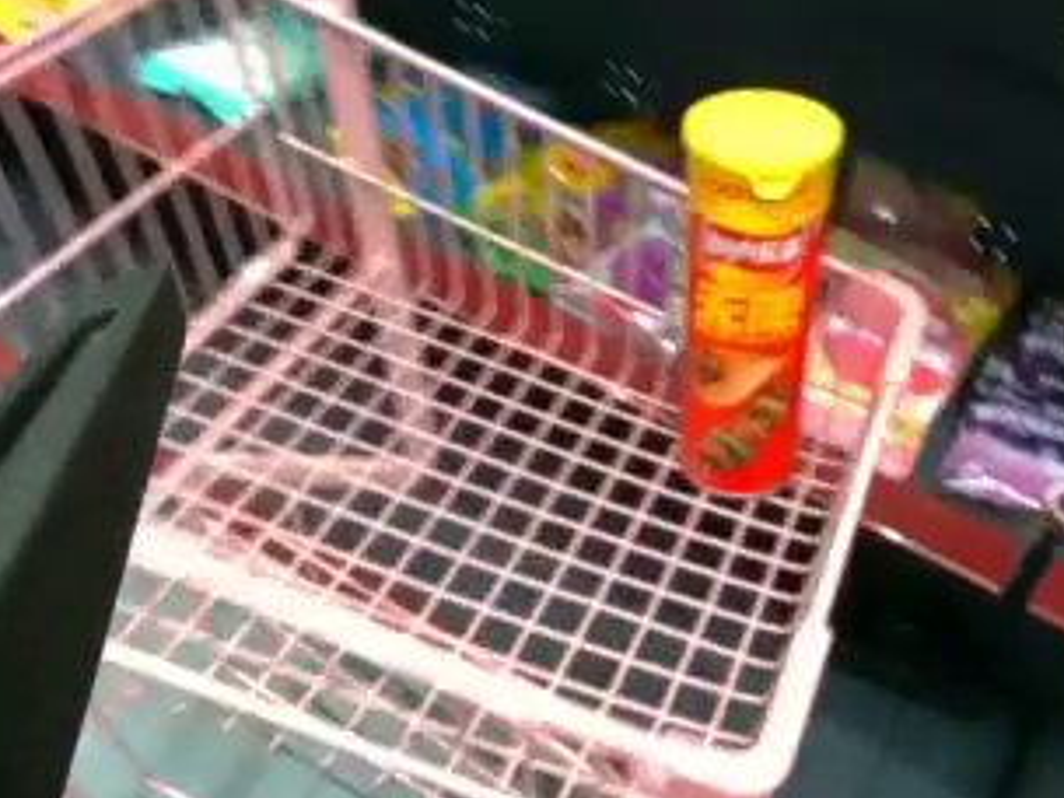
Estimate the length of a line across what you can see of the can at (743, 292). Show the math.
Actual size ≈ 6.2 cm
Edges: (687, 292), (820, 292)
Size in the image = 820 - 687 = 133 px
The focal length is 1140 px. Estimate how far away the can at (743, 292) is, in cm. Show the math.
Distance = focal length × actual size / size in the image = 1140 × 6.2 / 133 = 53.1 cm
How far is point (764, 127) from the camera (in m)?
0.510
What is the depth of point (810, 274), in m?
0.530
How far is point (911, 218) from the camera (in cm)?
98.1
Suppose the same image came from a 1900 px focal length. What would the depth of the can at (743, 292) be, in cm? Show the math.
Distance = focal length × actual size / size in the image = 1900 × 6.2 / 133 = 88.6 cm
